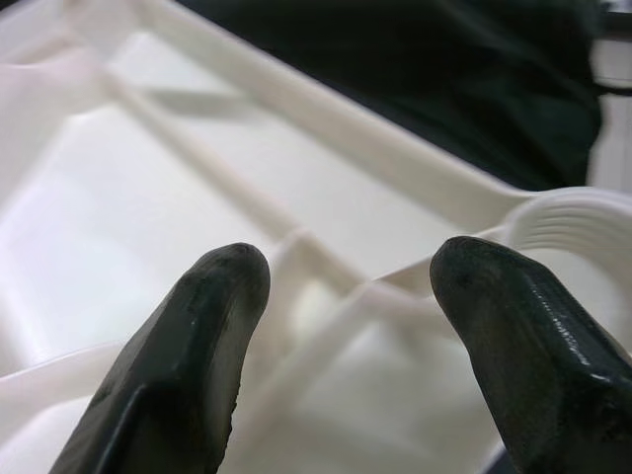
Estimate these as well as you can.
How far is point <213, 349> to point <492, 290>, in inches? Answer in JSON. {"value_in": 2.0}
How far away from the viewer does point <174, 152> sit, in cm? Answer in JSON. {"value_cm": 18.1}
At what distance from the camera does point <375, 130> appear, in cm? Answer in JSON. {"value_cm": 15.9}
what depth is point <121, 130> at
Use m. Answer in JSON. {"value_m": 0.198}
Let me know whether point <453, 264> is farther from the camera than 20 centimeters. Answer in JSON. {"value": false}
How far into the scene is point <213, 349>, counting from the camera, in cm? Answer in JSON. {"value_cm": 6.3}
